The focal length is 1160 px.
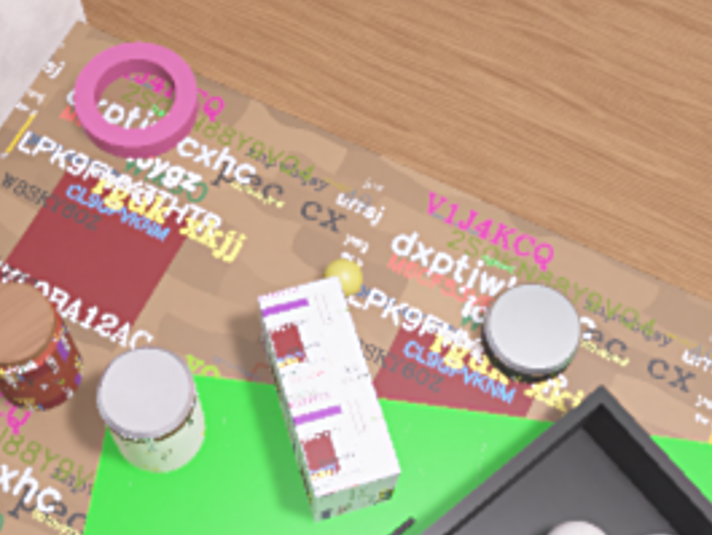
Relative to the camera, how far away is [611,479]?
969 mm

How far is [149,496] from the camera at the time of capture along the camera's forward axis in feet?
3.11

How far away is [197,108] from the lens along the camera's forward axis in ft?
3.59

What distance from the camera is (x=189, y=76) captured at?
1090 millimetres

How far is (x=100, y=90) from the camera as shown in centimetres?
109.9

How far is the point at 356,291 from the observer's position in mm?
1013

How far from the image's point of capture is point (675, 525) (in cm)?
94.6

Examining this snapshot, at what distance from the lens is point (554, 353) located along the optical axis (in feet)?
3.22

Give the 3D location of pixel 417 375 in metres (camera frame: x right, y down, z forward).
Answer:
(0.054, 0.093, 1.004)

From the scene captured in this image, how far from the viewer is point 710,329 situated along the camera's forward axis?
3.394 feet
